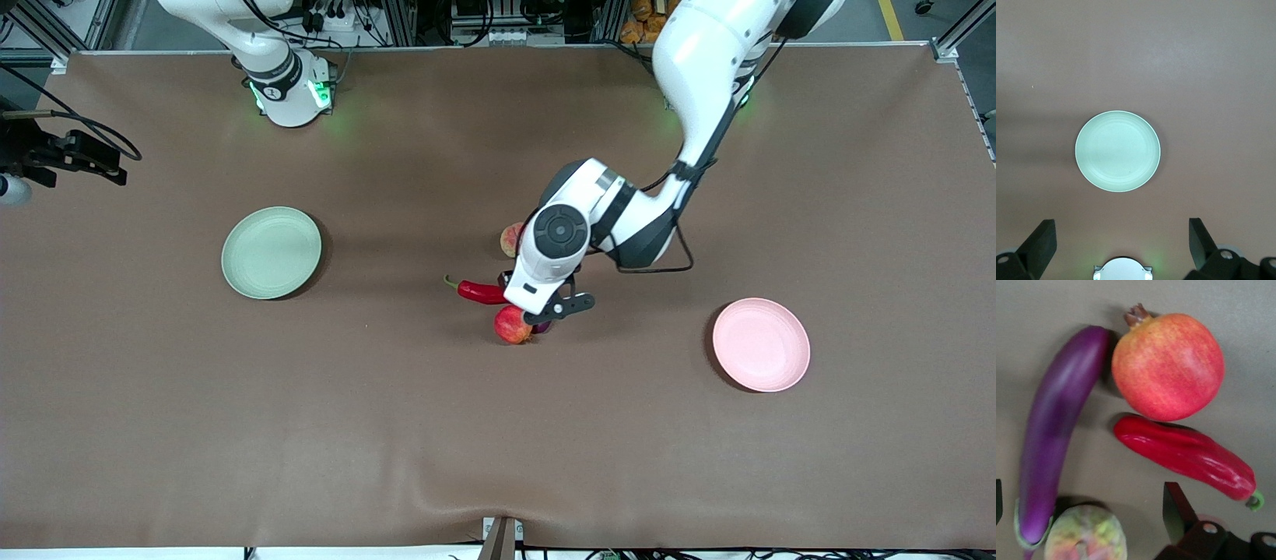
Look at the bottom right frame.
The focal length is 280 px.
(1) From this photo, how wide is the red chili at column 1187, row 456?
Solution: 4 cm
(2) From this vantage point, how far off is the red fruit at column 1167, row 365?
Solution: 17 cm
(3) From where this photo was taken, how far away is the purple eggplant at column 1057, row 433?
Solution: 22 cm
